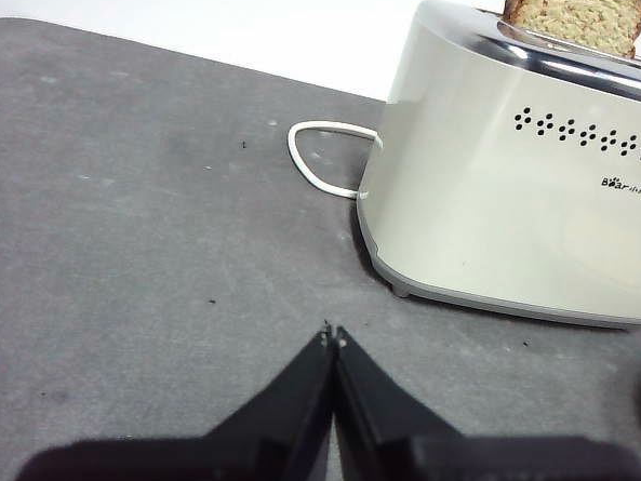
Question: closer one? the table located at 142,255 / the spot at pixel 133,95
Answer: The table located at 142,255.

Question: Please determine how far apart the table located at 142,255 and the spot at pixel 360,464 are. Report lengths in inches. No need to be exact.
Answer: 11 in.

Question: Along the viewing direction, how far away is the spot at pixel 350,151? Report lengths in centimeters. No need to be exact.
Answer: 57 cm.

